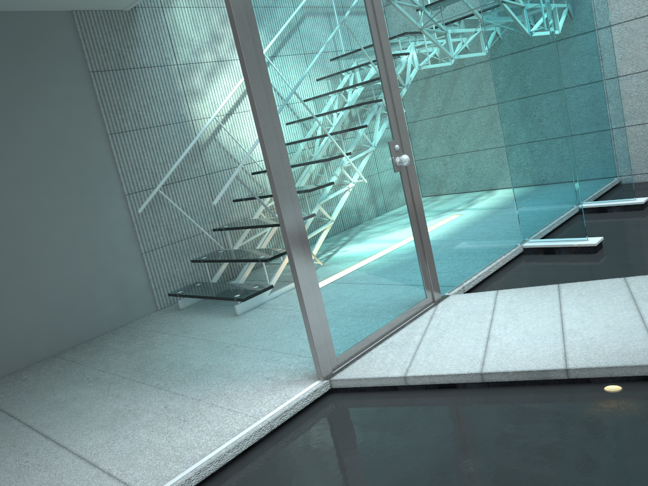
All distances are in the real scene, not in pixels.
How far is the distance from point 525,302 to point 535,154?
109 cm

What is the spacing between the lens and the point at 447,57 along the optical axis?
2.90 m

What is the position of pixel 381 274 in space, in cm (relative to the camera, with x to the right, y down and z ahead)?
(25, 22, 243)

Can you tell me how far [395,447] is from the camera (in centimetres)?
170

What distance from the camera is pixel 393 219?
8.24ft

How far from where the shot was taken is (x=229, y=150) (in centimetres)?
431

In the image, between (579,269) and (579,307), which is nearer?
(579,307)

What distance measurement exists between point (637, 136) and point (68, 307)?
4.40 m

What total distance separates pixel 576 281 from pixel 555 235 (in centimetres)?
57

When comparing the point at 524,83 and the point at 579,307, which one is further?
the point at 524,83

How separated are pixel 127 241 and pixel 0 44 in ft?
4.47

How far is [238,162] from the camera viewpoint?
4358 mm

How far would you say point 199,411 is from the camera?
6.96 ft

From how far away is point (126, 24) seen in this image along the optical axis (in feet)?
12.3

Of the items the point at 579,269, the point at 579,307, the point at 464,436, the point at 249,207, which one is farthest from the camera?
the point at 249,207

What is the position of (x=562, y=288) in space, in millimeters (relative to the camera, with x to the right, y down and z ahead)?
(1064, 289, 2504)

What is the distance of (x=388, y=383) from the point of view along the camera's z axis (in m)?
2.04

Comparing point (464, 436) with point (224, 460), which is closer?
point (464, 436)

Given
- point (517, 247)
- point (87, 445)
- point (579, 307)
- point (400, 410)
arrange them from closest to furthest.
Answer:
point (400, 410) < point (87, 445) < point (579, 307) < point (517, 247)

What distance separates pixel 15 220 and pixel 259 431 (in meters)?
2.18

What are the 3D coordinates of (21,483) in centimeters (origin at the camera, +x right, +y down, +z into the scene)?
(-102, 88, 189)

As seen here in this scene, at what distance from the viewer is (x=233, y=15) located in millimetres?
1921

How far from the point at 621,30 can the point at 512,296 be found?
300 centimetres
